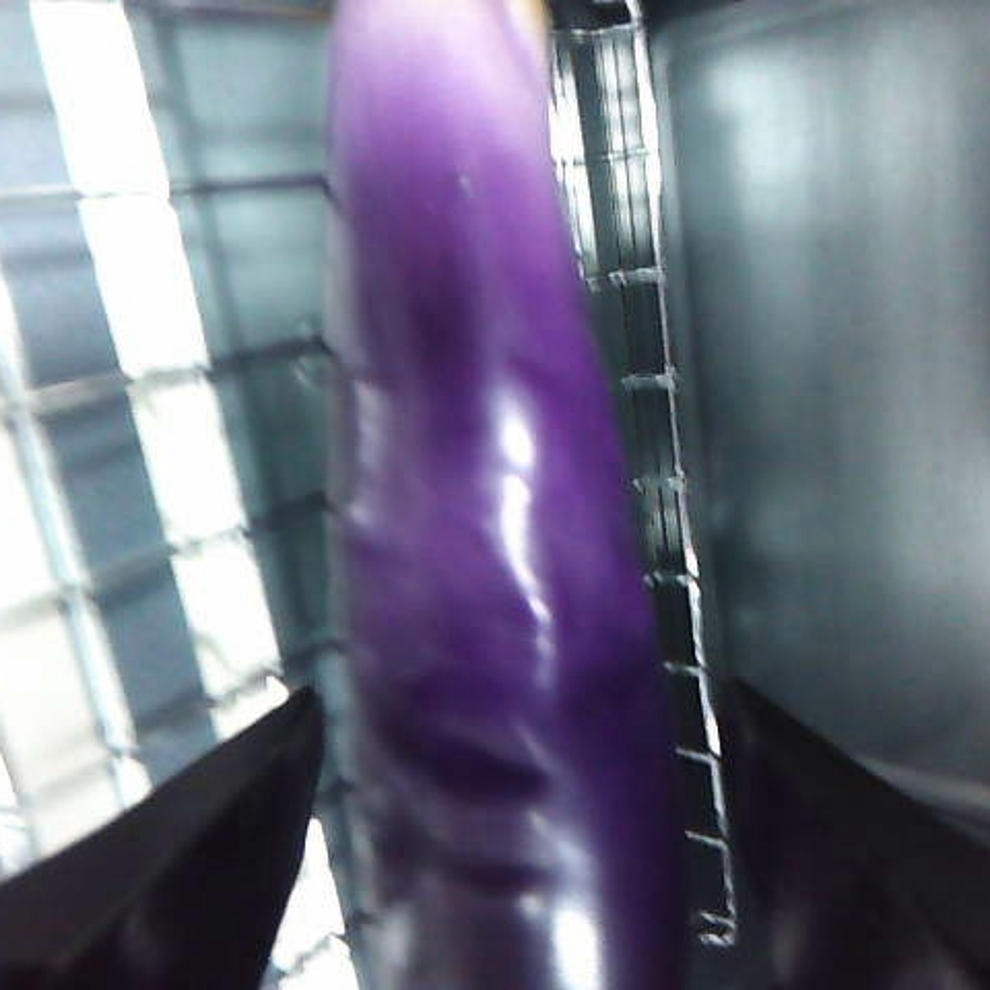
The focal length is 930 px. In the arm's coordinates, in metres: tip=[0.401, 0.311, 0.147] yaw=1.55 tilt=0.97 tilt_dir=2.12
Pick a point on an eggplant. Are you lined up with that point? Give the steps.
Eggplant: pixel (518, 809)
Spot straight below the gripper: (527, 715)
Gap right in the image ≈ -0.007 m
Gap up in the image ≈ -0.011 m
Image right, in the arm's axes = (cos(yaw), sin(yaw)) = (cos(1.55), sin(1.55)) = (0.021, 1.000)
Image up, in the arm's axes = (-sin(yaw), cos(yaw)) = (-1.000, 0.021)
Move = gap right × image right + gap up × image up = -0.007 × (0.021, 1.000) + (-0.011) × (-1.000, 0.021) = (0.011, -0.007) m
New position = tip + move = (0.401, 0.311) + (0.011, -0.007) = (0.412, 0.304) m
Length of the move = √(0.011² + (-0.007)²) = 0.013 m
Lined up (within 0.02 m)? 0.013 < 0.02, so yes
